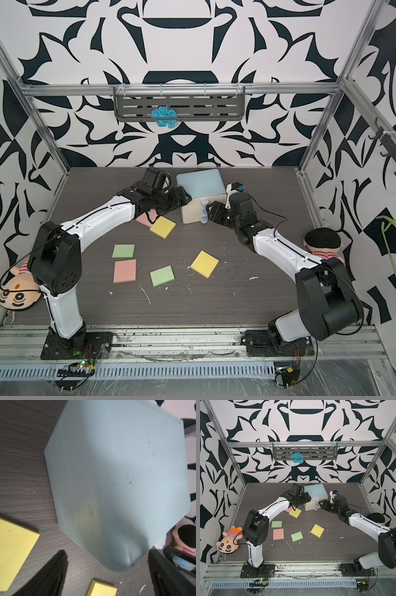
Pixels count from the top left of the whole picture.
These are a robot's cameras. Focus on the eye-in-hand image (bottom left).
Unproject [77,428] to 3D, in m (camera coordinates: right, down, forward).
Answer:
(-0.015, -0.050, 0.083)

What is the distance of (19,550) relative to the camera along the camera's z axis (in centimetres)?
17.4

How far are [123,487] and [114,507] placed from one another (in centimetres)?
1.5

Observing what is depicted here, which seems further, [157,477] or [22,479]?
[22,479]

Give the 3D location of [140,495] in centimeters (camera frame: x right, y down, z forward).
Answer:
(3.6, -0.3, 9.0)

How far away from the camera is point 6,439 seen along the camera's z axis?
0.175 metres

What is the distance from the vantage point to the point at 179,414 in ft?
1.429

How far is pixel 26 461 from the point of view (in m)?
0.189

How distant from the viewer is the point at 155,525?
0.330ft

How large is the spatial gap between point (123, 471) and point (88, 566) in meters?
0.239

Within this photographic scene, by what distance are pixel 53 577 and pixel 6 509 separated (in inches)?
5.76

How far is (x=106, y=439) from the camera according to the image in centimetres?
7.2

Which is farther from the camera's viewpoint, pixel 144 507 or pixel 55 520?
pixel 55 520

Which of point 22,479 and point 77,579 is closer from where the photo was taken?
point 22,479

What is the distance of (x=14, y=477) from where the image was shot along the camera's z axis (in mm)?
180

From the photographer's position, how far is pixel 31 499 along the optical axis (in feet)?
0.631

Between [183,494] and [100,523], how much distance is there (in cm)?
13.5
